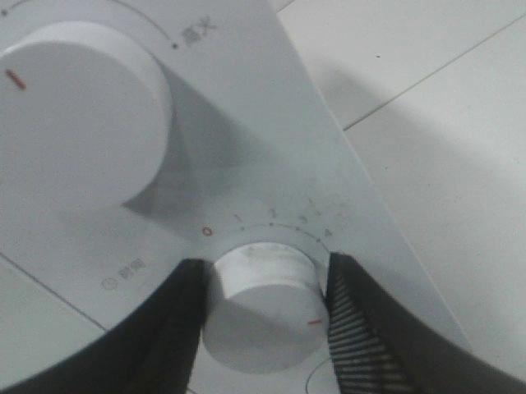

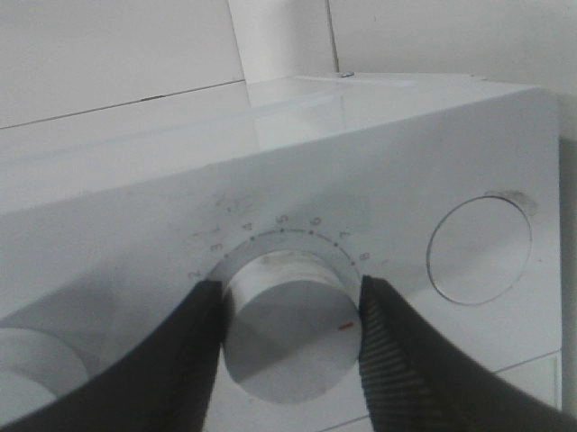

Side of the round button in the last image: right.
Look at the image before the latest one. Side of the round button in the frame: left.
